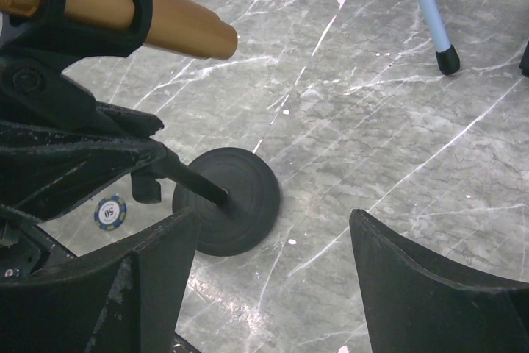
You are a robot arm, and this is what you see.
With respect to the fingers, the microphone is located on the left.
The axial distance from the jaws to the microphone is 3 inches.
